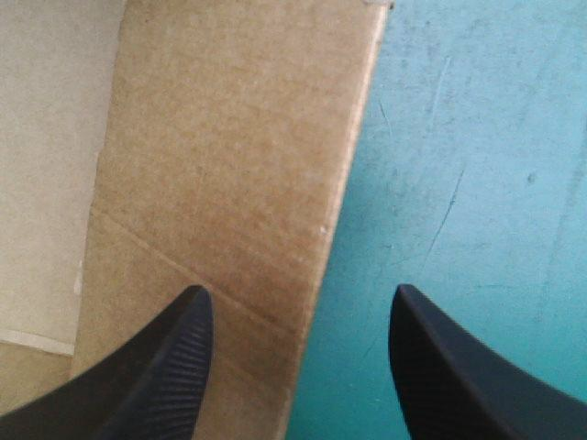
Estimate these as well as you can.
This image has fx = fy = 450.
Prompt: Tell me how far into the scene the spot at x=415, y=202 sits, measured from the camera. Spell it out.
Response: twenty-two centimetres

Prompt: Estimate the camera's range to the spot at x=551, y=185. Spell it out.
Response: twenty-one centimetres

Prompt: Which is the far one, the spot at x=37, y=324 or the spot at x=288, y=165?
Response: the spot at x=37, y=324

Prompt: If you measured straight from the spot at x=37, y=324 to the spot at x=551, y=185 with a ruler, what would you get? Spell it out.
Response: twenty-six centimetres

